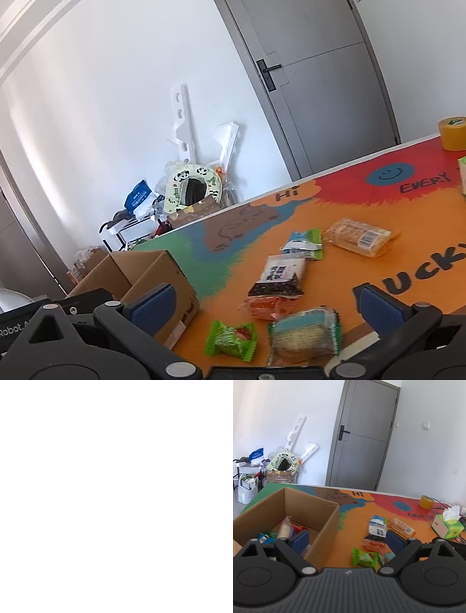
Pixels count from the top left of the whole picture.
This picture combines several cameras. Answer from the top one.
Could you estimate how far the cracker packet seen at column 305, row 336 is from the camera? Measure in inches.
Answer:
9.0
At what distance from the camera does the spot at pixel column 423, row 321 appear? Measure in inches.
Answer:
2.6
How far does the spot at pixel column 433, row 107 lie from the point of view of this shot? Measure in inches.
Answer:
45.1
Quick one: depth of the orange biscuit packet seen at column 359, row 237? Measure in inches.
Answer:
12.5
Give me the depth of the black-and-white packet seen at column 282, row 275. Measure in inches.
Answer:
12.2
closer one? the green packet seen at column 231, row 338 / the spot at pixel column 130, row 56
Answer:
green packet seen at column 231, row 338
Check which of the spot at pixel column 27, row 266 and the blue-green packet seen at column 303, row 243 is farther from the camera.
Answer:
spot at pixel column 27, row 266
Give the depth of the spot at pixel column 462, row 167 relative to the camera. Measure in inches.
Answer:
11.4
